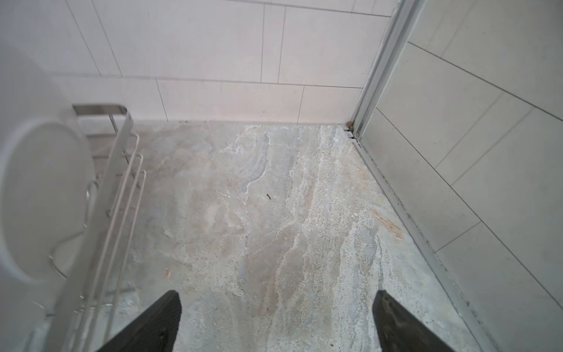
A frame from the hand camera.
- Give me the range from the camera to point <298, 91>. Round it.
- Somewhere near 18 in.
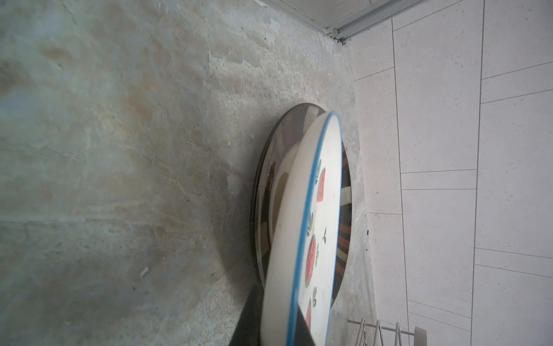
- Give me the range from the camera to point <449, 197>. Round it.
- Somewhere near 16 in.
